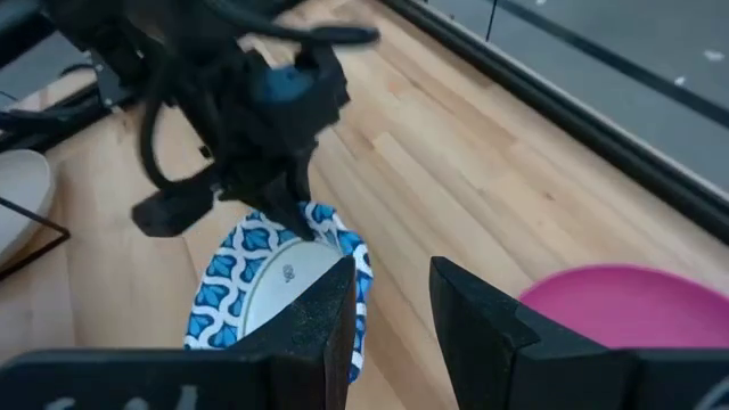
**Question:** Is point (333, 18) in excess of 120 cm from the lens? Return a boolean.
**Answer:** False

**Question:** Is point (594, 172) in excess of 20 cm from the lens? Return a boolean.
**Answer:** True

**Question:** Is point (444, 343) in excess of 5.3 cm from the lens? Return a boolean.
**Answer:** True

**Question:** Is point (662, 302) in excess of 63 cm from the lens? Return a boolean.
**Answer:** False

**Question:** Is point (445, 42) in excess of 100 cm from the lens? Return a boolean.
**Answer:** False

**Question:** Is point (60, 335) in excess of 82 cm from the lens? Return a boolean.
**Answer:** False

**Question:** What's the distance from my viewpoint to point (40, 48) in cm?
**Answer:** 74.4 cm

